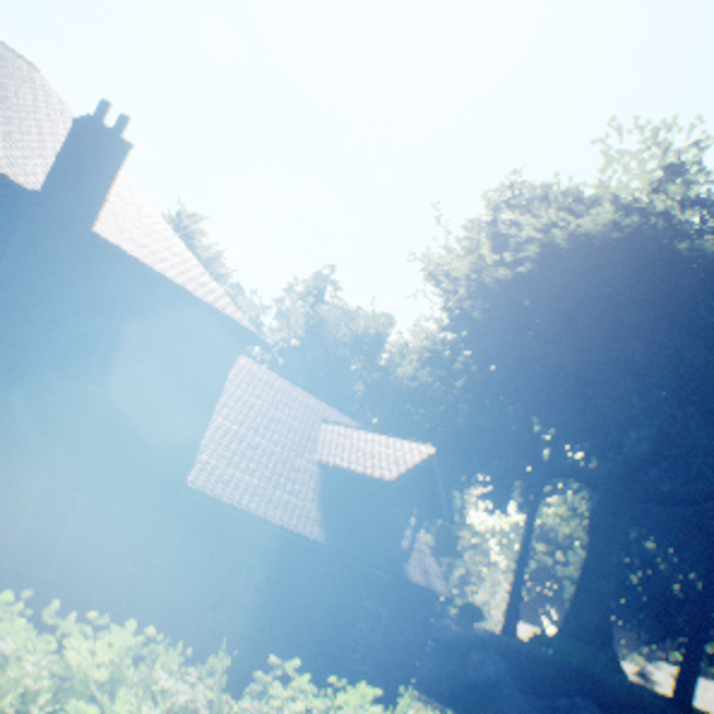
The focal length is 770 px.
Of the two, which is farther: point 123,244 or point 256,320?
point 256,320

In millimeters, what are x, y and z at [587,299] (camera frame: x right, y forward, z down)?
(11745, 42916, -3282)

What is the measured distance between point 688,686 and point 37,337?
3081 cm

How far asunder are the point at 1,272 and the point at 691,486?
4452cm

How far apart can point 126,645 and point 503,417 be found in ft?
159

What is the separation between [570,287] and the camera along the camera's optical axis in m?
44.2

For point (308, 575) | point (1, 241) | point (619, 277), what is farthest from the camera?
point (619, 277)

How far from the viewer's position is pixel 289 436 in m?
21.8

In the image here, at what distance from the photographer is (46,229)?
12385 millimetres

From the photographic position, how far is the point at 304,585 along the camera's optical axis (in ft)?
62.2

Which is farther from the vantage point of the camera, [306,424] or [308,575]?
[306,424]

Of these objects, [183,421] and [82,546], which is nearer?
[82,546]

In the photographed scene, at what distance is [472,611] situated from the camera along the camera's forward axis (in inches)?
1788

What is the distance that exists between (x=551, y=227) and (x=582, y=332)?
717 centimetres

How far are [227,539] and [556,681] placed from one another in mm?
20639

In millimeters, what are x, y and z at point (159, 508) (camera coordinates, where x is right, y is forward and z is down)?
(-4066, 15539, 3025)

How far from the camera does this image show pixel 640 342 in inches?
1662

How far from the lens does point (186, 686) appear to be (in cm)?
572

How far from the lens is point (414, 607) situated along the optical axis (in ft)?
73.3

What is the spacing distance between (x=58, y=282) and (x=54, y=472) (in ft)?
11.6

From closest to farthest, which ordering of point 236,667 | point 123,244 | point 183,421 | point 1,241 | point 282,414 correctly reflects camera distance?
point 1,241 < point 123,244 < point 183,421 < point 236,667 < point 282,414

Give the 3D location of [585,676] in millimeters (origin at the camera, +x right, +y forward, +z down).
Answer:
(8377, 33003, 12060)

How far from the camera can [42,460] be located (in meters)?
13.4
